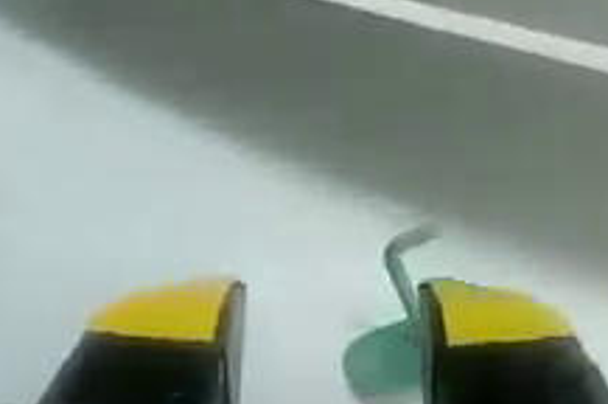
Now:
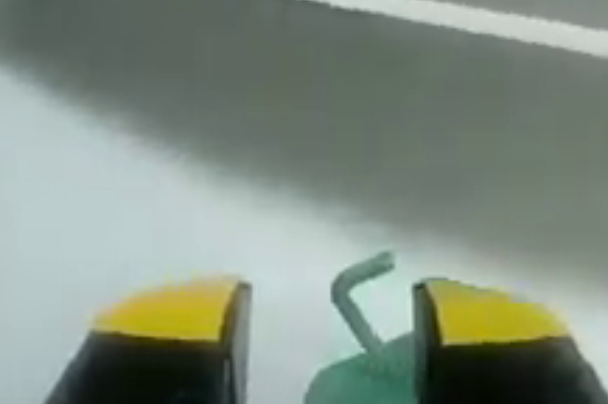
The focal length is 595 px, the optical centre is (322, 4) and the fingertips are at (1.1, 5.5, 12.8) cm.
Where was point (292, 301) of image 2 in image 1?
[323, 278]
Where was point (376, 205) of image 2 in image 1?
[408, 192]
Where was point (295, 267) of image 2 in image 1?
[333, 244]
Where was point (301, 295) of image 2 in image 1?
[329, 274]
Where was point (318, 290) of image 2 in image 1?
[355, 264]
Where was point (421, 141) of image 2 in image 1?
[450, 138]
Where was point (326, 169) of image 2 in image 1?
[357, 158]
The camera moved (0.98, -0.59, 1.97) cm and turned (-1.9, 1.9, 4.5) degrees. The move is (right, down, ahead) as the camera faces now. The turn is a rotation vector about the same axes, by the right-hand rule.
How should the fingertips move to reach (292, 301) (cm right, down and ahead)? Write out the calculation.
In image 1: (323, 278)
Lens distortion: too large to triangulate
Estimated depth: about 15.1 cm
Right of the camera: about -0.8 cm
Down from the camera: about 8.3 cm
From the fingertips = (right, down, depth) - fingertips = (-0.8, 8.3, 15.1) - (1.1, 5.5, 12.8) = (-1.9, 2.8, 2.3) cm
Between the fingers? no
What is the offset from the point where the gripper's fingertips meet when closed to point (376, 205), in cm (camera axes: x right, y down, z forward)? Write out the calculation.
In image 1: (408, 192)
Lens distortion: small
Corrected for the turn = (408, 192) rotated by (1.9, -1.9, -4.5) degrees = (401, 163)
Parallax in y = 163 - 205 = -42 px
Pixels from centre = 163 - 4 = 159 px
Depth = (focal length * move down - pixels from centre * move ahead) / parallax = (595 * (-0.59) - 159 * 1.97) / (-42) = (-351.05 - 313.23) / (-42) = -664.28 / (-42) = 15.8 cm
Right of the camera: about 1.5 cm
Down from the camera: about 5.6 cm
From the fingertips = (right, down, depth) - fingertips = (1.5, 5.6, 15.8) - (1.1, 5.5, 12.8) = (0.4, 0.1, 3.0) cm
Between the fingers? no
